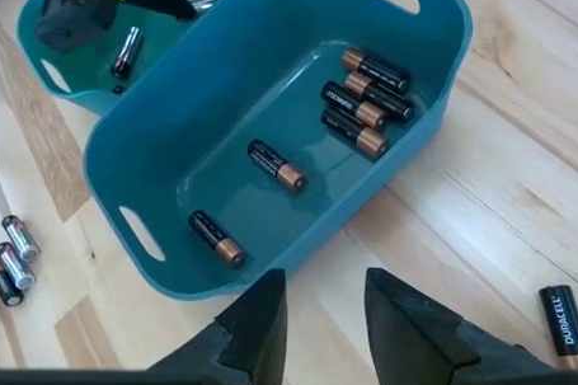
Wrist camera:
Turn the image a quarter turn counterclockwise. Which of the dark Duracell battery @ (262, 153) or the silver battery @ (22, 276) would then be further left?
The dark Duracell battery.
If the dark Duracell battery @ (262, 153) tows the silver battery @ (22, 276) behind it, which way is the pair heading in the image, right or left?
Right.
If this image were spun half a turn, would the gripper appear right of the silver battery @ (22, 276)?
No.
